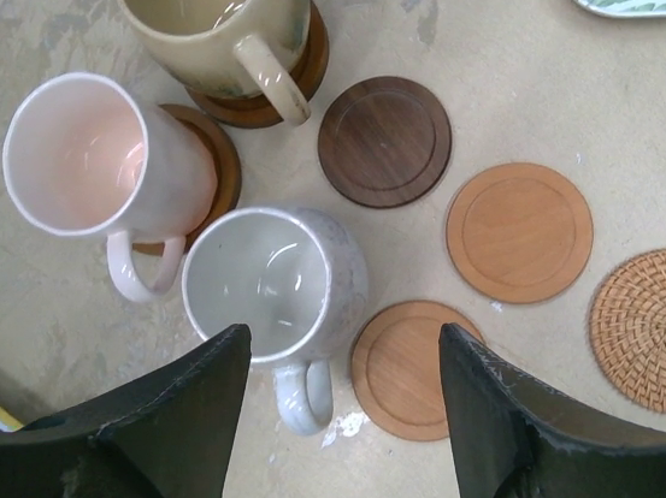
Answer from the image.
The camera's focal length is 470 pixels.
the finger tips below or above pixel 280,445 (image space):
Above
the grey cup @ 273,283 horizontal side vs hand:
Left
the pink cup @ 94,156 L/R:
Left
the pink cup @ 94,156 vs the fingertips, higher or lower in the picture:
Higher
